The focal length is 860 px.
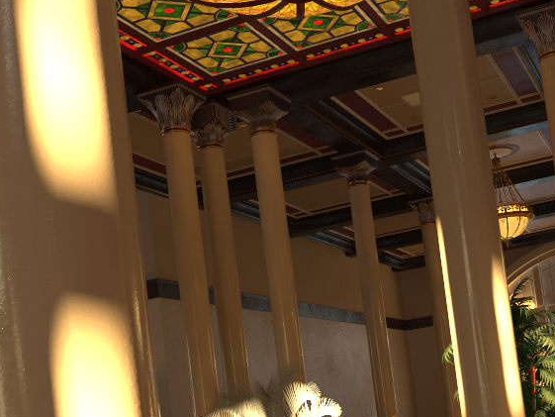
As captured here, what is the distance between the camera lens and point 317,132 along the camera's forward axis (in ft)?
45.5

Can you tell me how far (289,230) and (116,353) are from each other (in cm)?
1883

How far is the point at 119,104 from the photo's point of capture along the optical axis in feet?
5.64

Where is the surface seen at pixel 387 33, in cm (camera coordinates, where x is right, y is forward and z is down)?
(136, 1127, -218)

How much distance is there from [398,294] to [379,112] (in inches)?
554

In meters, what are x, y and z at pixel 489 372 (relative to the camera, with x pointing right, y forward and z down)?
(1.13, 4.45, 0.86)

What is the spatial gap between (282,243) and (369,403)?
12.9 meters

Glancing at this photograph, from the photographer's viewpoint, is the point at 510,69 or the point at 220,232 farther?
the point at 510,69

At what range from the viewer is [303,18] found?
35.5 ft

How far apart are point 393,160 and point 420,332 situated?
12.7 meters

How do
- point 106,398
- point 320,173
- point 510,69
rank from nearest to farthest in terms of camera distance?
point 106,398 < point 510,69 < point 320,173

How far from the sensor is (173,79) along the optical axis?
39.6 ft

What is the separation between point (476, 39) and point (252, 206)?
8394 mm

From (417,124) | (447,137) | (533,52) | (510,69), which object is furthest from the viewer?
(417,124)

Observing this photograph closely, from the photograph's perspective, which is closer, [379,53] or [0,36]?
[0,36]

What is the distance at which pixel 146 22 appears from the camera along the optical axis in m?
10.6

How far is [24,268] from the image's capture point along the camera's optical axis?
1.51 m

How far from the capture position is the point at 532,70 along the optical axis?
42.6 feet

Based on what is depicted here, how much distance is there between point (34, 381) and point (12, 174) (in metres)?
0.35

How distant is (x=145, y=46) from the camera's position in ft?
36.7

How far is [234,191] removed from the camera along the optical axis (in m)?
16.9

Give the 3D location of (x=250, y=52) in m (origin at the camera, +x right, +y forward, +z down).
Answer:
(-0.34, 11.62, -1.94)

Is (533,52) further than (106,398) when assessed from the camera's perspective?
Yes
